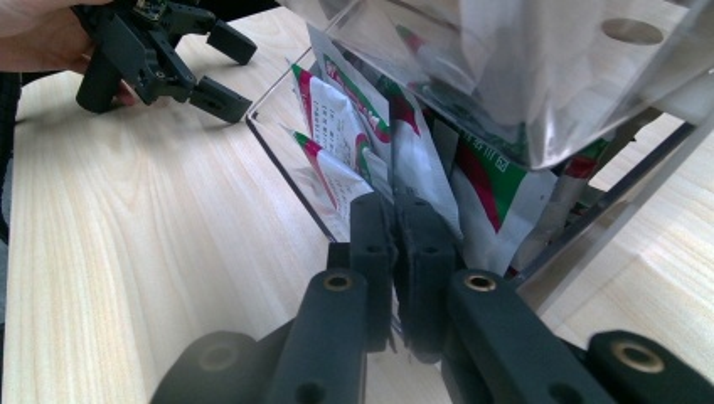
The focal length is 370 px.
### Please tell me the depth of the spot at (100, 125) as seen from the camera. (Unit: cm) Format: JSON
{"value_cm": 30.1}

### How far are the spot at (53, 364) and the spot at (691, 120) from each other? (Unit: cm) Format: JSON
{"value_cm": 25.0}

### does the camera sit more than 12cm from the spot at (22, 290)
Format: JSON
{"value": true}

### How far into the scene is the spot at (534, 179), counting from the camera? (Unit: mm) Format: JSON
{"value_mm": 87}

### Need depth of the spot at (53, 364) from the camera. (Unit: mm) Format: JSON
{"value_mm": 173}

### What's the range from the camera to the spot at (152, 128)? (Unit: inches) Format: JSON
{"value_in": 11.6}

